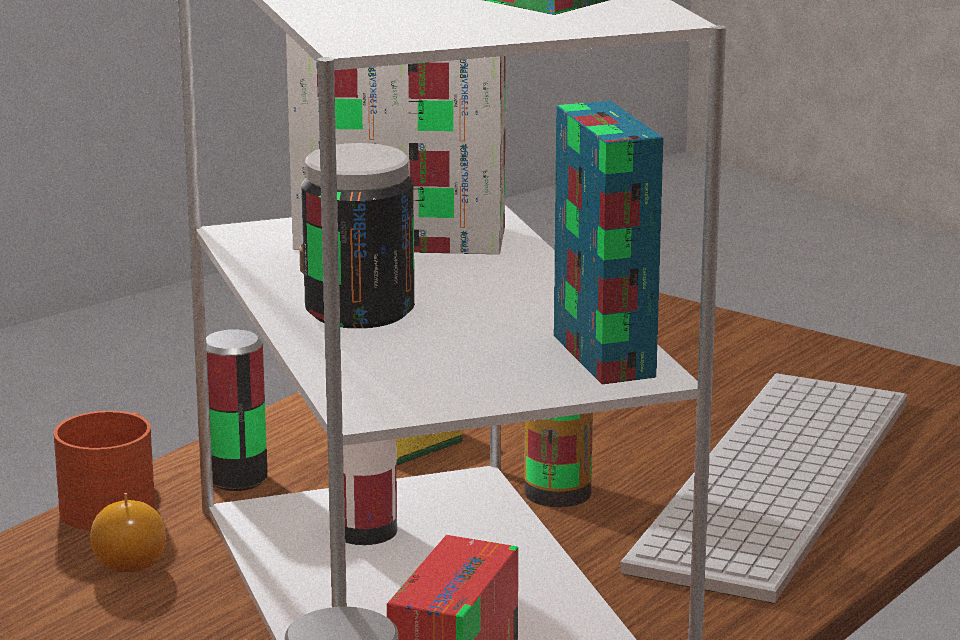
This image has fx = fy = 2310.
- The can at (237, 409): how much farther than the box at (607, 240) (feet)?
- Roughly 1.5 ft farther from the camera.
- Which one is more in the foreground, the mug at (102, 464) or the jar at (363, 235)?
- Looks like the jar.
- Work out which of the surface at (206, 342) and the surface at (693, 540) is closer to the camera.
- I'd say the surface at (693, 540).
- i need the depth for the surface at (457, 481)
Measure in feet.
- Its depth is about 6.6 ft.
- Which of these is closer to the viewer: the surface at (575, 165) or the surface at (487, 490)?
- The surface at (575, 165).
